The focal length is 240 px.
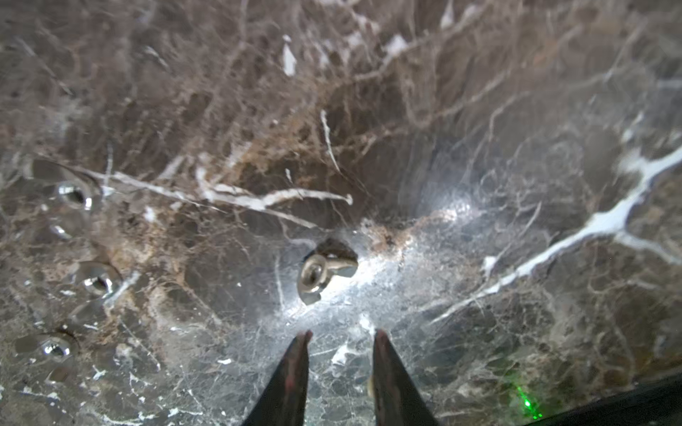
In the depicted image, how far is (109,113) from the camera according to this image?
12.4 cm

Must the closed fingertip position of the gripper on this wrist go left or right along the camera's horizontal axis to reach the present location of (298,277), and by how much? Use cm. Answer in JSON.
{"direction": "left", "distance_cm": 2.5}

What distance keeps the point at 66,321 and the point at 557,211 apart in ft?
1.04

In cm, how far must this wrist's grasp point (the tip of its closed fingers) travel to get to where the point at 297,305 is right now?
6.0

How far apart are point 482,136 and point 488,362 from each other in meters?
0.13

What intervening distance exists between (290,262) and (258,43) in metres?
0.10

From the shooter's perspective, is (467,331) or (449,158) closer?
(449,158)

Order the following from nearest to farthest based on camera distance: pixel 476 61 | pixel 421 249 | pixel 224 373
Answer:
pixel 476 61, pixel 421 249, pixel 224 373

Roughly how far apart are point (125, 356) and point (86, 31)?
0.633 ft

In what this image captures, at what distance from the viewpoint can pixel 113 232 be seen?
145mm

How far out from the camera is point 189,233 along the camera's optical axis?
141 mm

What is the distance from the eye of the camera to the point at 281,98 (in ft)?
0.38

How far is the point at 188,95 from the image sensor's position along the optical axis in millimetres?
118

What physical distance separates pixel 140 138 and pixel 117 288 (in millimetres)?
95

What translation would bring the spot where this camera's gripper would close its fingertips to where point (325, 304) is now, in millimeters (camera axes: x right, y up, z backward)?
(-9, -3, -51)

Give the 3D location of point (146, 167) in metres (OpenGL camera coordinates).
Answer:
(-0.106, 0.022, -0.131)

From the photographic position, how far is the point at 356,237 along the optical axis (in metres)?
0.13

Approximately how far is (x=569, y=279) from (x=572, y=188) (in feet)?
0.16

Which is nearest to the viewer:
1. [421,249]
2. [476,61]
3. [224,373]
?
[476,61]

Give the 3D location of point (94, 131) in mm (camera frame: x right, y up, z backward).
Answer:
(-132, 40, -128)

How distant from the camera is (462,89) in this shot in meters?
0.11

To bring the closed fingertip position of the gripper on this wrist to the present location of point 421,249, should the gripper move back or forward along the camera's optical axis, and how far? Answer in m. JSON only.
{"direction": "forward", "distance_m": 0.036}

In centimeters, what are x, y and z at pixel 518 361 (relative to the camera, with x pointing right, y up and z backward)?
(11.0, -8.6, -14.6)

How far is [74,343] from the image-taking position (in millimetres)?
173

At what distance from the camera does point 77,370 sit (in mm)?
182

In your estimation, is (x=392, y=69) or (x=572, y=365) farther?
(x=572, y=365)
